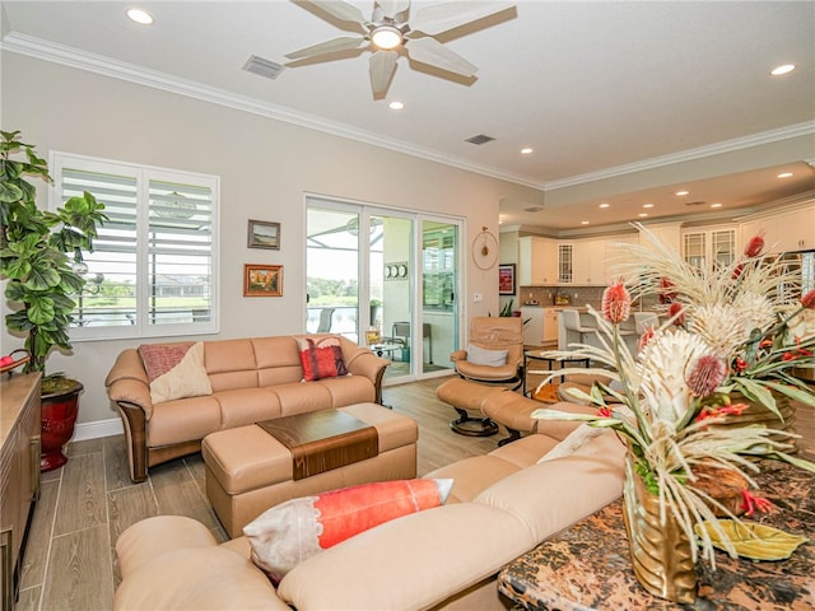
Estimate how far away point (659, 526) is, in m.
0.673
